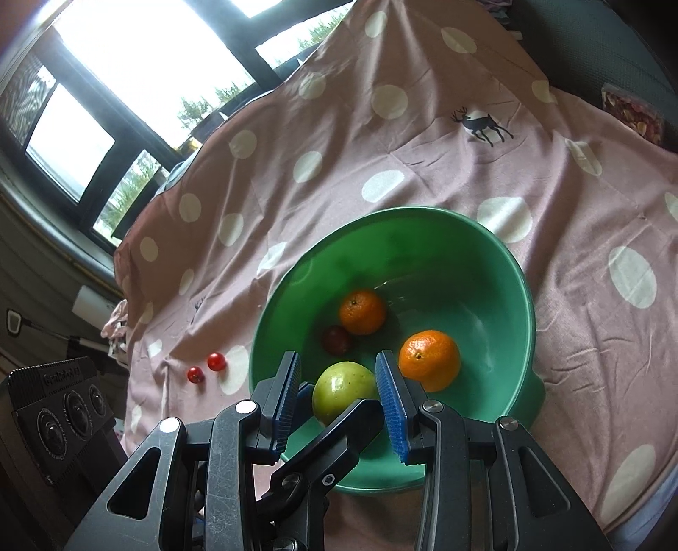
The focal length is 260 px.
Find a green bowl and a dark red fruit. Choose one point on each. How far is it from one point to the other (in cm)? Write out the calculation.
Green bowl: at (441, 272), depth ≈ 21.6 cm
Dark red fruit: at (335, 339), depth ≈ 23.7 cm
Difference across the image ≈ 11.1 cm
Depth difference = 23.7 - 21.6 = 2.1 cm
Distance = √(difference across the image² + depth difference²) = √(11.1² + 2.1²) = 11.3 cm
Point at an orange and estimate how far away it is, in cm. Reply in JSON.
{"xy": [429, 358], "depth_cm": 16.1}
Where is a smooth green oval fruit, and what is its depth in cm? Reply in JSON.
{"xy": [342, 383], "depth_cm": 12.0}
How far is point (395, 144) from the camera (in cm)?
37.7
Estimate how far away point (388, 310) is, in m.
0.24
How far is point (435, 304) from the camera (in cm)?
21.7
